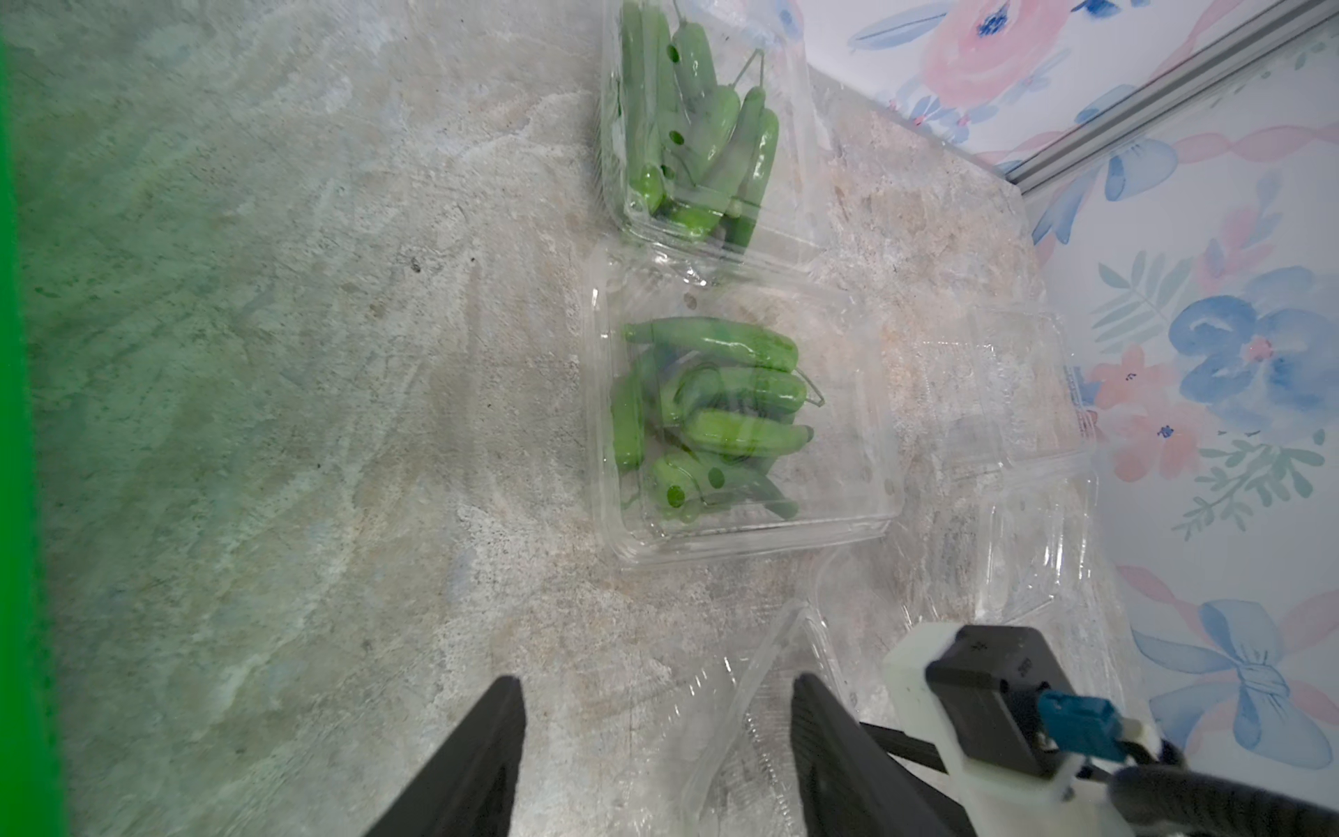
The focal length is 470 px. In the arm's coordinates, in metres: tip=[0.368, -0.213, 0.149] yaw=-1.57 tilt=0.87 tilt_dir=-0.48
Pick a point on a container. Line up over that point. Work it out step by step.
Container: at (839, 480)
Where the gripper would land: (515, 627)
Gap right in the picture ≈ 0.213 m
Gap up in the picture ≈ 0.077 m
Picture right, in the arm's axes = (cos(yaw), sin(yaw)) = (cos(-1.57), sin(-1.57)) = (0.001, -1.000)
Picture up, in the arm's axes = (-sin(yaw), cos(yaw)) = (1.000, 0.001)
Move = gap right × picture right + gap up × picture up = 0.213 × (0.001, -1.000) + 0.077 × (1.000, 0.001) = (0.077, -0.213) m
Target = tip + move = (0.368, -0.213) + (0.077, -0.213) = (0.445, -0.426) m
Distance to move = √(0.077² + (-0.213)²) = 0.226 m
Lined up before the move (within 0.02 m)? 0.226 ≥ 0.02, so no
